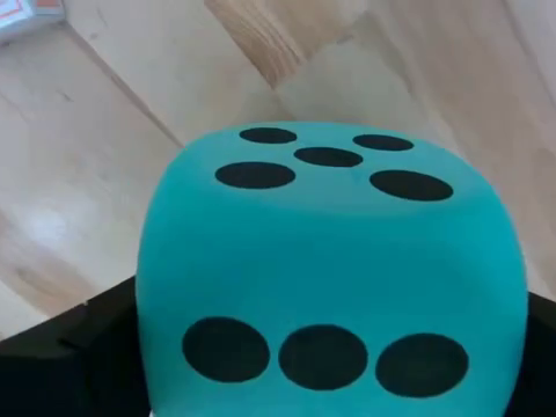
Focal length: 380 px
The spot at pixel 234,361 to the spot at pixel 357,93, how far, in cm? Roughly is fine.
11 cm

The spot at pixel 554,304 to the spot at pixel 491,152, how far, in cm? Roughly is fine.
8 cm

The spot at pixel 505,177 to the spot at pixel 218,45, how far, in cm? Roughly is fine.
12 cm

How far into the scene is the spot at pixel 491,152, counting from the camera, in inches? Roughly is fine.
6 in

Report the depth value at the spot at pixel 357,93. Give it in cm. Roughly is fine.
14 cm

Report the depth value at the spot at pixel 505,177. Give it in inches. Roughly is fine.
6 in

